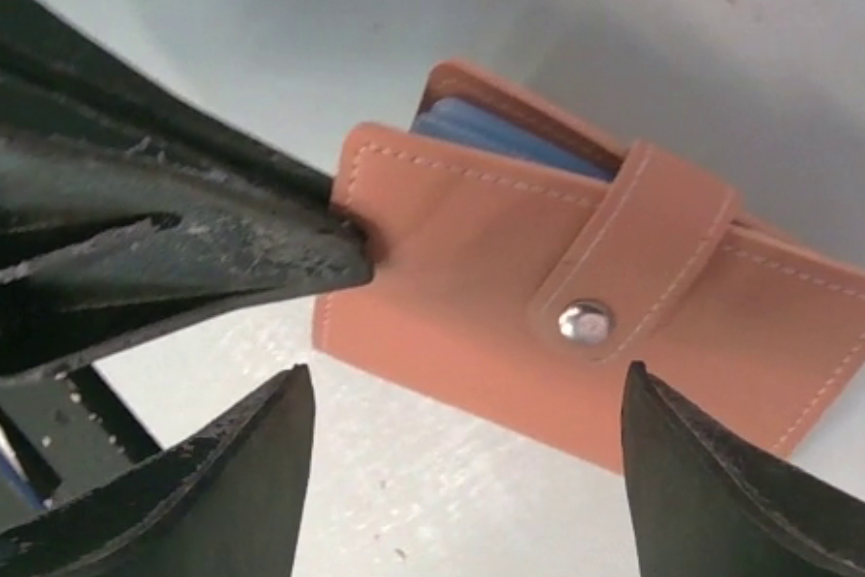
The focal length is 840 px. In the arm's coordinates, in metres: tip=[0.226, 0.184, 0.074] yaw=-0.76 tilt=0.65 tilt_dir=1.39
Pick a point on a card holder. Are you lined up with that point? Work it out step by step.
Card holder: pixel (577, 258)
Where the gripper would land if it went straight down: (499, 349)
Error right in the picture ≈ 0.016 m
Error up in the picture ≈ 0.022 m
Picture right, in the arm's axes = (cos(yaw), sin(yaw)) = (cos(-0.76), sin(-0.76)) = (0.725, -0.689)
Picture up, in the arm's axes = (-sin(yaw), cos(yaw)) = (0.689, 0.725)
Move = error right × picture right + error up × picture up = 0.016 × (0.725, -0.689) + 0.022 × (0.689, 0.725) = (0.027, 0.005) m
Goal = tip + move = (0.226, 0.184) + (0.027, 0.005) = (0.253, 0.189) m
Length of the move = √(0.027² + 0.005²) = 0.027 m
Lined up (within 0.02 m)? 0.027 ≥ 0.02, so no
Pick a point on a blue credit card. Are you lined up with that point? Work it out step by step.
Blue credit card: pixel (457, 122)
Where the gripper would land if it went straight down: (499, 349)
Error right in the picture ≈ -0.011 m
Error up in the picture ≈ 0.042 m
Picture right, in the arm's axes = (cos(yaw), sin(yaw)) = (cos(-0.76), sin(-0.76)) = (0.725, -0.689)
Picture up, in the arm's axes = (-sin(yaw), cos(yaw)) = (0.689, 0.725)
Move = error right × picture right + error up × picture up = -0.011 × (0.725, -0.689) + 0.042 × (0.689, 0.725) = (0.021, 0.038) m
Goal = tip + move = (0.226, 0.184) + (0.021, 0.038) = (0.247, 0.222) m
Length of the move = √(0.021² + 0.038²) = 0.043 m
Lined up (within 0.02 m)? 0.043 ≥ 0.02, so no
